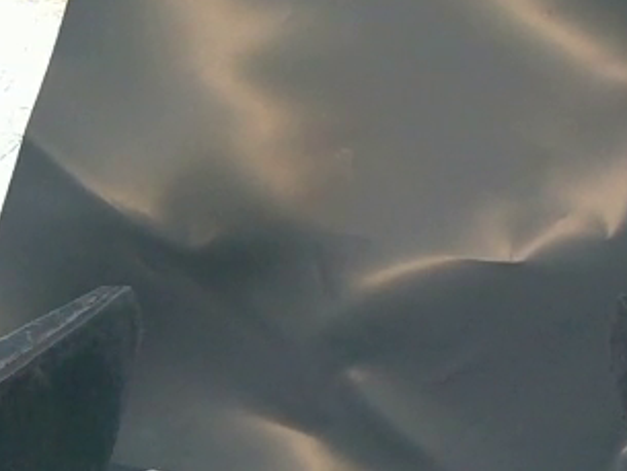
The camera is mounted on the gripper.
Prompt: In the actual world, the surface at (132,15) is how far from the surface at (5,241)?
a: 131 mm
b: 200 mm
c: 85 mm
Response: c

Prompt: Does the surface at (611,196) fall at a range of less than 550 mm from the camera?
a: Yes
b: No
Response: a

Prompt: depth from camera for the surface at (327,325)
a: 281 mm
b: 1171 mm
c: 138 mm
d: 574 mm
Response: a

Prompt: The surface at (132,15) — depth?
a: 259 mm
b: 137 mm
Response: a

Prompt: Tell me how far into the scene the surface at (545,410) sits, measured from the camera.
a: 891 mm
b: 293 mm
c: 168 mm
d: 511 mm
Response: b

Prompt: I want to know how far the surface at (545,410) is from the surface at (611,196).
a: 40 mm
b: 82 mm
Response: b

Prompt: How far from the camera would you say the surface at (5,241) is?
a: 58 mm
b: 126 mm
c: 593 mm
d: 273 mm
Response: d

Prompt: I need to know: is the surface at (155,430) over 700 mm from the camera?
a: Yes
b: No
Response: b

